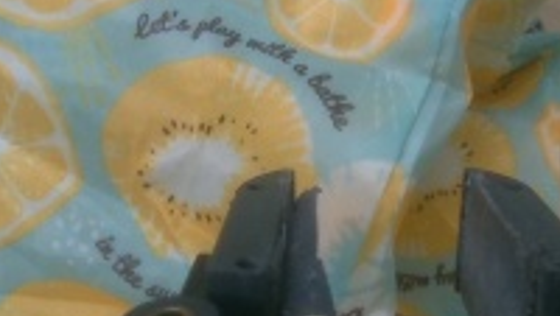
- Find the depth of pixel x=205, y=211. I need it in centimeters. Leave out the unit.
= 11.4
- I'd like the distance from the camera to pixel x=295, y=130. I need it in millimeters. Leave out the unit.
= 112
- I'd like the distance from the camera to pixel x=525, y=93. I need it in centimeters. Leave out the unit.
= 19.4
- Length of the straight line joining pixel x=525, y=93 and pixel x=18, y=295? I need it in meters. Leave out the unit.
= 0.157
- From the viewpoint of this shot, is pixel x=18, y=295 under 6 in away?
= yes
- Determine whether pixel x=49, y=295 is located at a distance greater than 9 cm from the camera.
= yes
